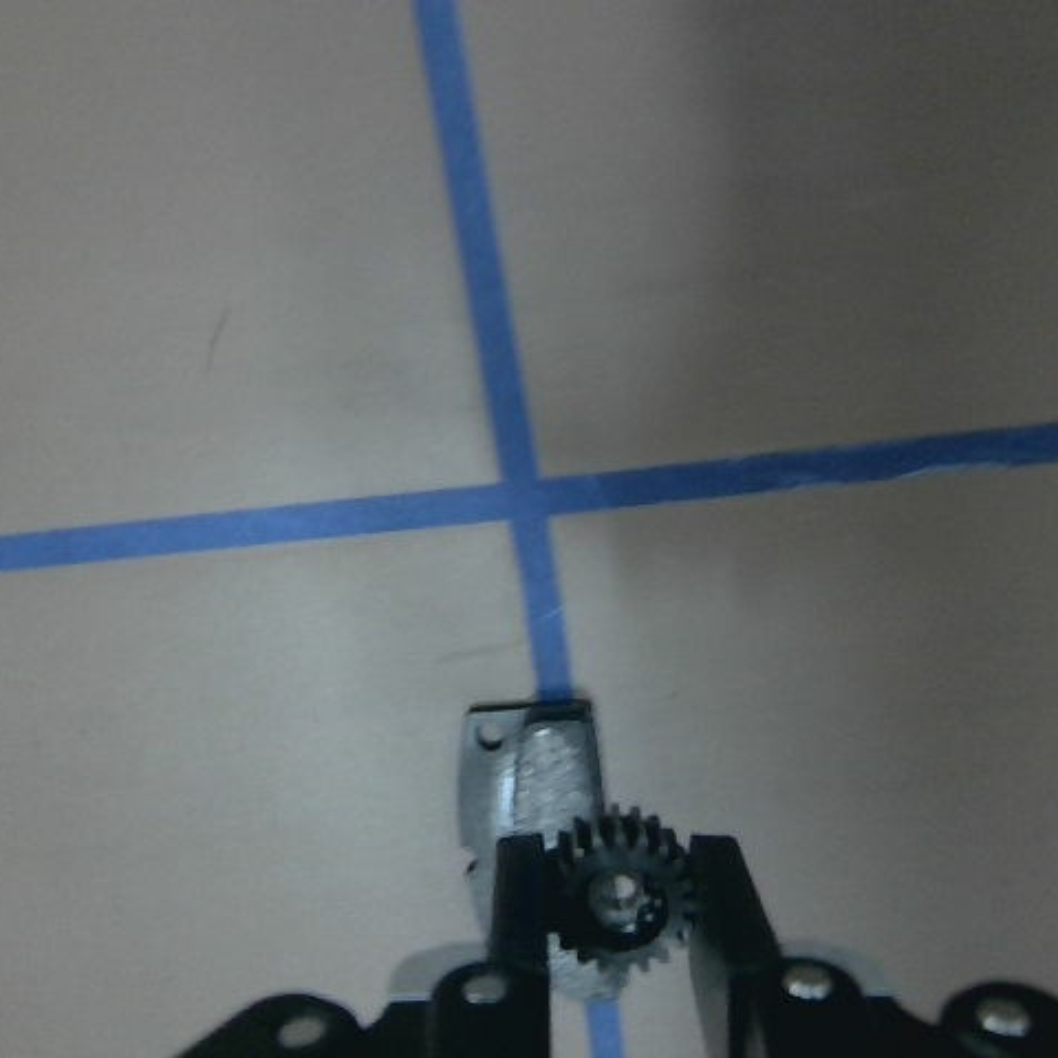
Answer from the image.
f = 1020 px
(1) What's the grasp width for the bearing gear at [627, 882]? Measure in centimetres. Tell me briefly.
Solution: Around 1.8cm across.
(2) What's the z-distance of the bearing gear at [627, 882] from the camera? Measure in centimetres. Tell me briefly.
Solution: Looks like 14.4cm.
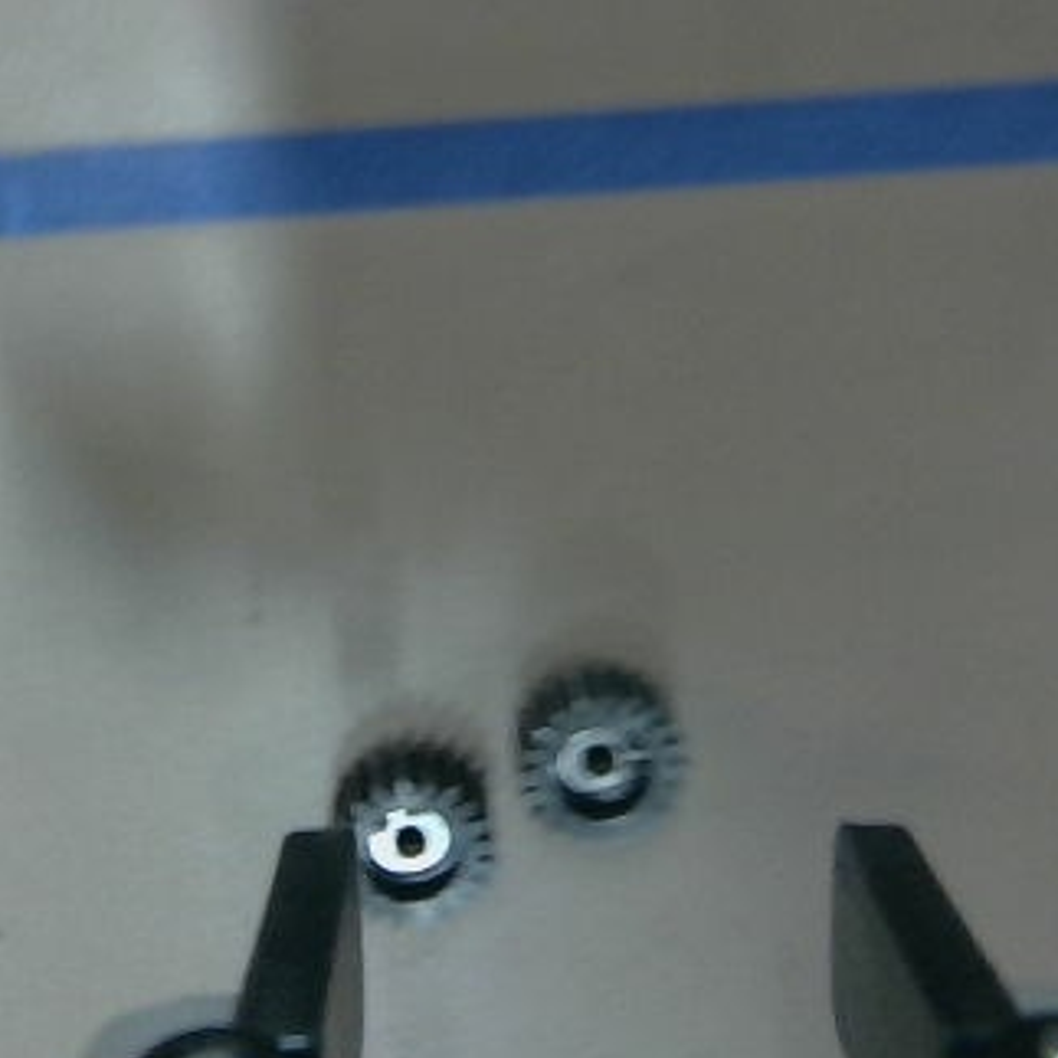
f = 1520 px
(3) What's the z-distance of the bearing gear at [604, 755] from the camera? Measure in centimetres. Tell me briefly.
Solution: Looks like 21.7cm.
